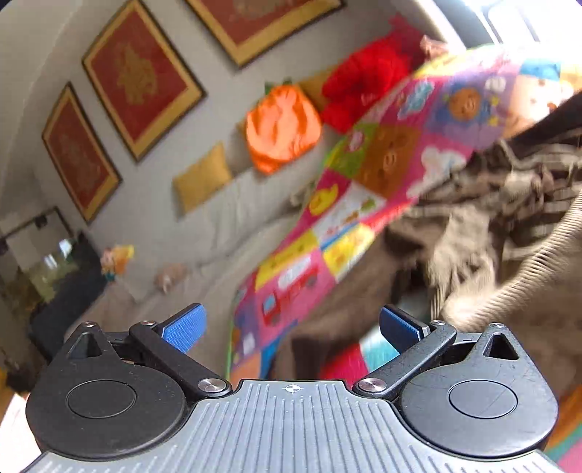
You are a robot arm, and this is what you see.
Give me the depth of the spot at column 98, row 193. ~1.67 meters
Say how far the yellow cushion located at column 201, row 174 is from the mat located at column 364, row 174. ~1.00 meters
Estimate the depth separation of the beige sofa located at column 219, row 225 relative to the red plush toy located at column 364, row 83. ~0.47 meters
whether the mat located at column 364, row 174 is farther from the viewer than the yellow cushion located at column 201, row 174
(yes/no) No
Which is at less depth: the dark cabinet located at column 61, row 302 or the orange pumpkin cushion located at column 279, row 127? The orange pumpkin cushion
How far does the spot at column 142, row 102 lie from the point of view of this shot? ~1.33 meters
Is the spot at column 60, row 289 less than 0.7 meters away from where the picture was taken? (yes/no) No
